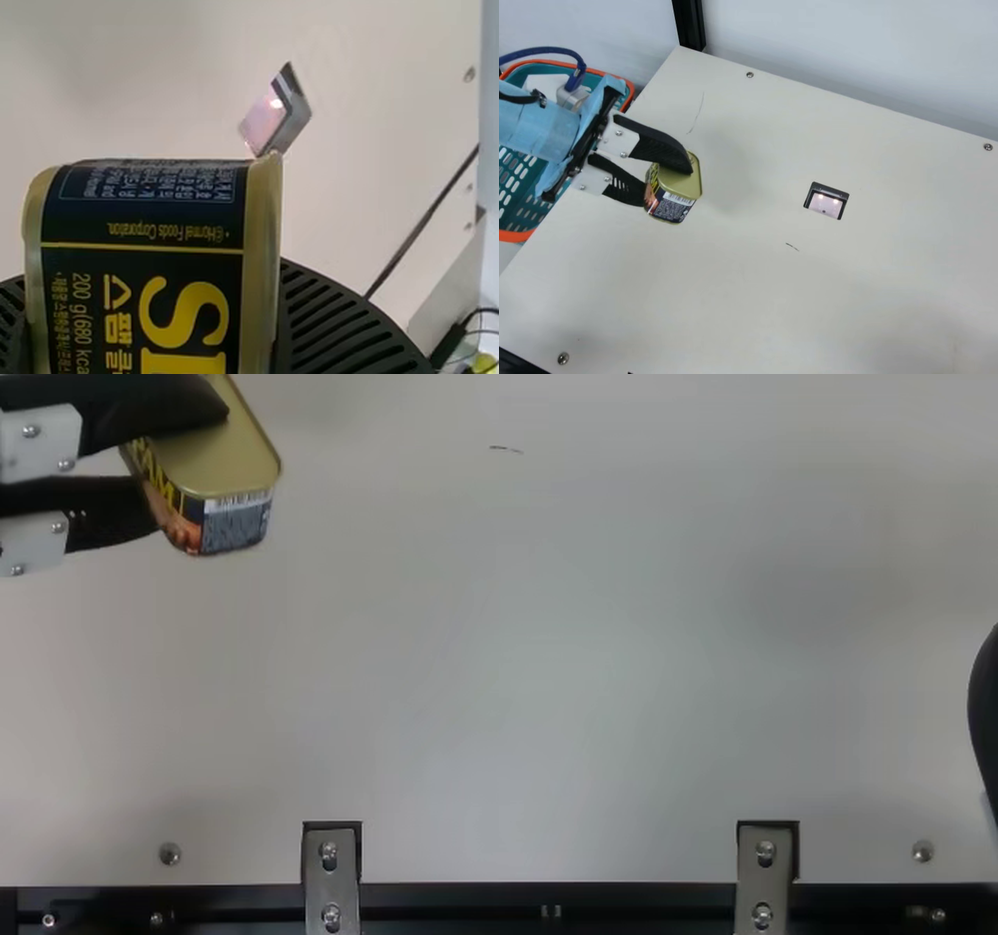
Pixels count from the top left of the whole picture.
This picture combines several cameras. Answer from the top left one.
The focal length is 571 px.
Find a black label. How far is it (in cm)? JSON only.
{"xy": [120, 265], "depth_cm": 10.4}
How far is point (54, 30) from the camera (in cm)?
22.5
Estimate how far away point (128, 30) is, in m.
0.249
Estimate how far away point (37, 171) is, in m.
0.256
